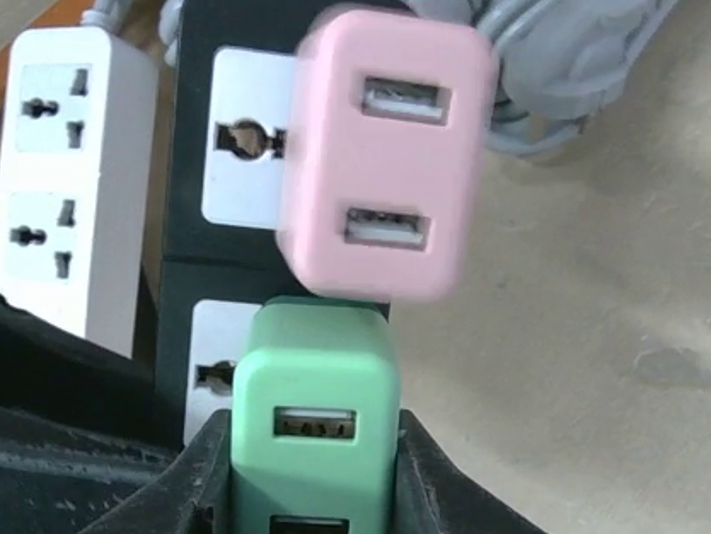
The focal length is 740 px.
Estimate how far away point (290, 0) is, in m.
0.135
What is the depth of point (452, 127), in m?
0.104
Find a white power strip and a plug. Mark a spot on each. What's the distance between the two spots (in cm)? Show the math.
White power strip: at (82, 77), depth ~ 27.1 cm
Plug: at (319, 386), depth ~ 11.2 cm
Difference across the image ~ 13.6 cm
Depth difference = 27.1 - 11.2 = 15.9 cm
Total distance = sqrt(difference across the image**2 + depth difference**2) = sqrt(13.6**2 + 15.9**2) = 20.9 cm
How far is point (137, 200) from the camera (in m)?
0.282
